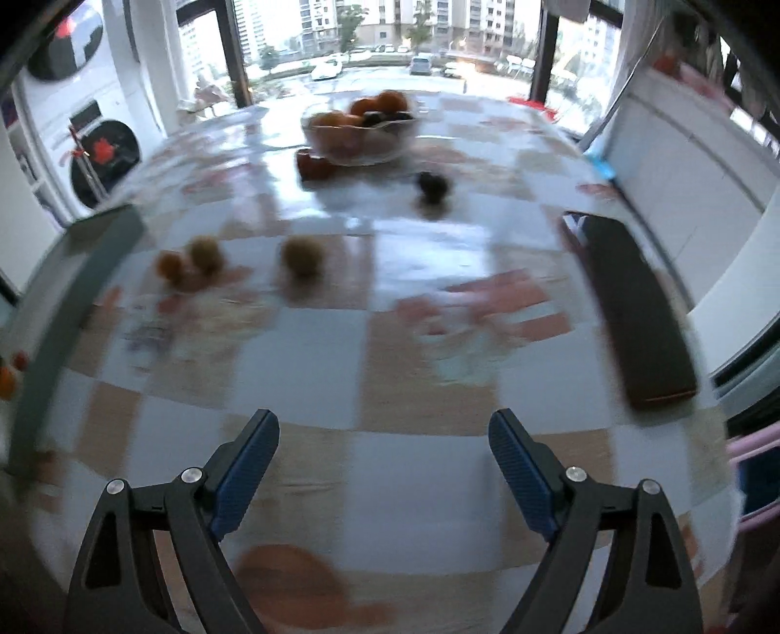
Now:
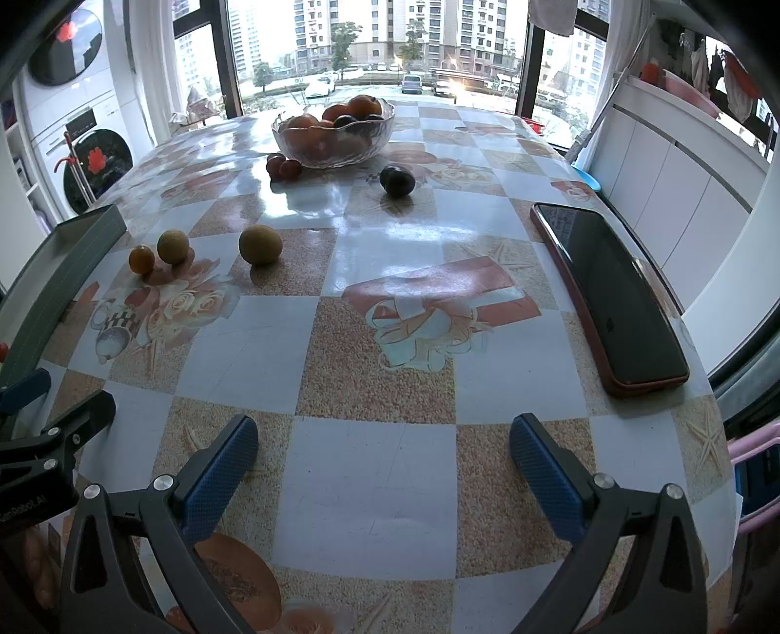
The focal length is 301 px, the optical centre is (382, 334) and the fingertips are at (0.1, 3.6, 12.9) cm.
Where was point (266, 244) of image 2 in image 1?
[310, 254]
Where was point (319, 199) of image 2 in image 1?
[351, 200]
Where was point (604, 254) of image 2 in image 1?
[628, 267]
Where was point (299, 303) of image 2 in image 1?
[347, 317]
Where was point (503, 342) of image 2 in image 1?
[541, 358]
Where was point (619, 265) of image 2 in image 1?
[641, 277]
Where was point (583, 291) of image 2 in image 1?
[610, 304]
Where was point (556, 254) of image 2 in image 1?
[586, 265]
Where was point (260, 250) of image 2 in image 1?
[305, 262]
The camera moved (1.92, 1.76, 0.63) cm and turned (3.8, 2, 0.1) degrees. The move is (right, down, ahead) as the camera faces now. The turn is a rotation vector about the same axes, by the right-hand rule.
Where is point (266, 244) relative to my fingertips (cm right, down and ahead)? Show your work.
Match in image 1: (310, 254)
Lens distortion: too large to triangulate
Estimated depth ≈ 15.9 cm
Right of the camera ≈ -6.7 cm
Down from the camera ≈ -5.2 cm
Offset = (right, down, depth) - fingertips = (-6.7, -5.2, 15.9) - (0.1, 3.6, 12.9) = (-6.8, -8.8, 3.0) cm
Would the fingertips close on that exact spot? no
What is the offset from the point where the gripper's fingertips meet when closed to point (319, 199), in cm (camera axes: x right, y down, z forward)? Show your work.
Match in image 1: (351, 200)
Lens distortion: too large to triangulate
Estimated depth ≈ 21.6 cm
Right of the camera ≈ -5.0 cm
Down from the camera ≈ -10.6 cm
Offset = (right, down, depth) - fingertips = (-5.0, -10.6, 21.6) - (0.1, 3.6, 12.9) = (-5.1, -14.2, 8.7) cm
Would the fingertips close on that exact spot? no
